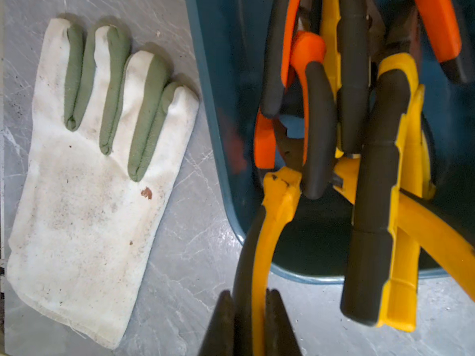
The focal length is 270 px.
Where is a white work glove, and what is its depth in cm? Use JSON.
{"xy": [98, 187], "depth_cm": 22.9}
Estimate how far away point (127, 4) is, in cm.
21.0
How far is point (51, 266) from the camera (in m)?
0.252
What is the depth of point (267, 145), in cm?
18.5
